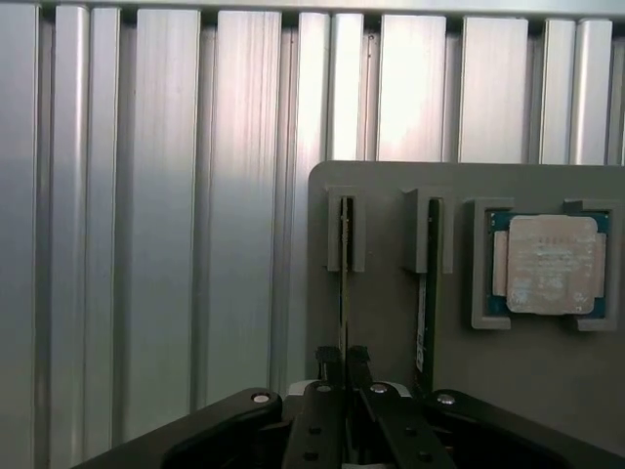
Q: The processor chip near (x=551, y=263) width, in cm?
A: About 3.9 centimeters
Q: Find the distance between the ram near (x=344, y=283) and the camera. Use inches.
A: About 6.3 inches
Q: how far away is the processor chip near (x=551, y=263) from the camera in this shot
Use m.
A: About 0.166 meters
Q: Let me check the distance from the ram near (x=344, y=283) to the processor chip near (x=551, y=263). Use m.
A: About 0.091 meters
